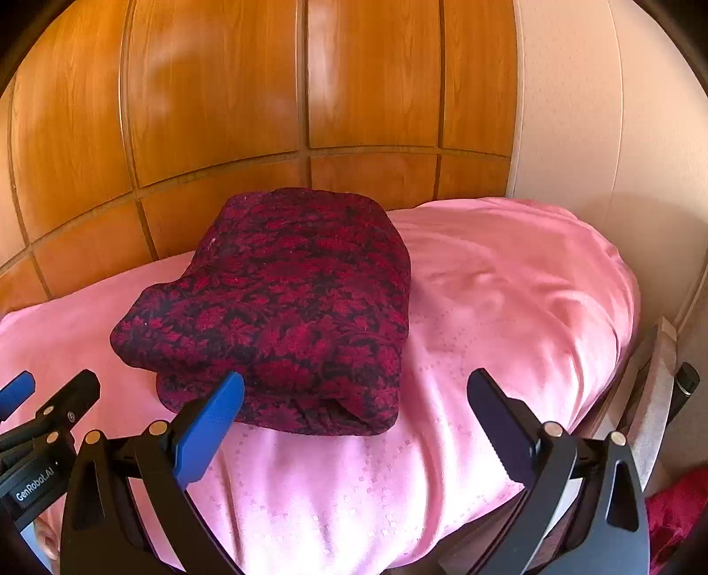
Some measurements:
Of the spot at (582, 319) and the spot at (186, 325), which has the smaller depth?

spot at (186, 325)

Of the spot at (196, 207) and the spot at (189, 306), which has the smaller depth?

spot at (189, 306)

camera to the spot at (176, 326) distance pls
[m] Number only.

0.148

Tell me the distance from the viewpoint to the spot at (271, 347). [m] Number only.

0.153

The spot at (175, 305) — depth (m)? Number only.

0.154

